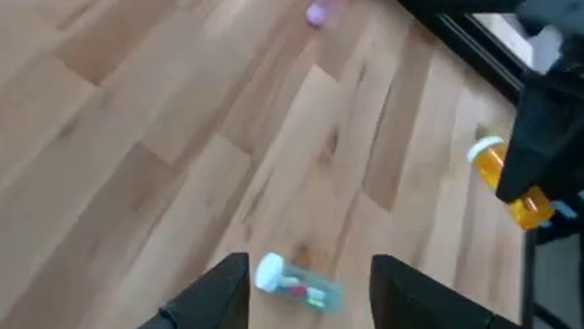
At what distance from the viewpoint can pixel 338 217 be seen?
40.0 centimetres

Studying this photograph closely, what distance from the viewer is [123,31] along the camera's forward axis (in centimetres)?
36.4

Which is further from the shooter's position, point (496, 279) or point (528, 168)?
point (496, 279)

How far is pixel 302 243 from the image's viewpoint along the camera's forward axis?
14.48 inches

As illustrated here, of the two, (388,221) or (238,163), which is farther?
(388,221)

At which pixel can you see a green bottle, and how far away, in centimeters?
(296, 286), 33.5 centimeters

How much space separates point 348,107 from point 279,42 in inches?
3.62

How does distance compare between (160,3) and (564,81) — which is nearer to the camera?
(564,81)

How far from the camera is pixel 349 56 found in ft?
1.660

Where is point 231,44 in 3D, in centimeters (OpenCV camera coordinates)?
(-5.4, -10.6, 42.0)

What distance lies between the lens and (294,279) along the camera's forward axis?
333mm

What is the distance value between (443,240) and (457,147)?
129 millimetres

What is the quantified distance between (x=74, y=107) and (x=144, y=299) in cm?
13.9

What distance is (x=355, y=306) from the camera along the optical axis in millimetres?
369

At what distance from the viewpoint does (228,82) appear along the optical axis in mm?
399

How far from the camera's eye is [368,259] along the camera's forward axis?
0.398 meters

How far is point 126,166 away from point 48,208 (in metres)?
0.058

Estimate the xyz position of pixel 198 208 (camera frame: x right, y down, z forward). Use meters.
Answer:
(-0.067, 0.032, 0.332)
